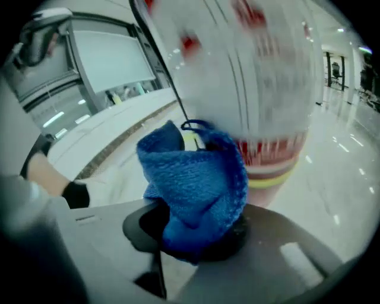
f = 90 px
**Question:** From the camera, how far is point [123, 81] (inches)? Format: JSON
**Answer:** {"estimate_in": 42.3}

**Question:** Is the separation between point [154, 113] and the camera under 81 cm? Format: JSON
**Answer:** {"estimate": false}

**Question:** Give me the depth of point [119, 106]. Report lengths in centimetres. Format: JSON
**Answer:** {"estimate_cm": 78.0}

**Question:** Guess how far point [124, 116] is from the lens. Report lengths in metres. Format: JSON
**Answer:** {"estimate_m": 0.842}

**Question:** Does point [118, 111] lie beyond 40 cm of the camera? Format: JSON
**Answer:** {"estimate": true}

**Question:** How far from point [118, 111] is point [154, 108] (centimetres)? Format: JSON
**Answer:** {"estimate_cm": 60.4}

